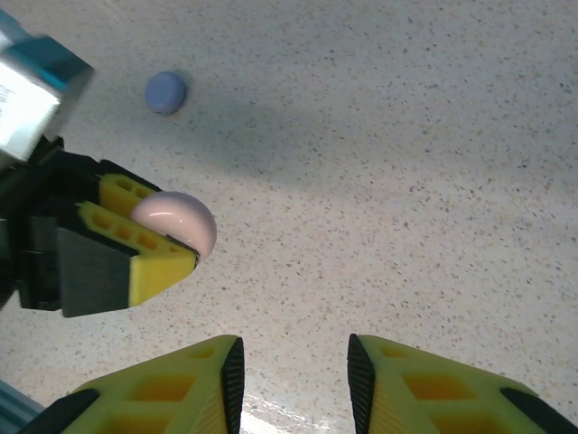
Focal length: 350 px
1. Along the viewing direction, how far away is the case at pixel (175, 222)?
~19 cm
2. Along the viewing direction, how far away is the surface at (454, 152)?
~30 cm
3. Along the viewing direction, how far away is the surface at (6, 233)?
~15 cm
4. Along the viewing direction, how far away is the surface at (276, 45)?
~38 cm
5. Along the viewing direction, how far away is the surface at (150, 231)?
~18 cm
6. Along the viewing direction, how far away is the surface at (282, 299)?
~33 cm
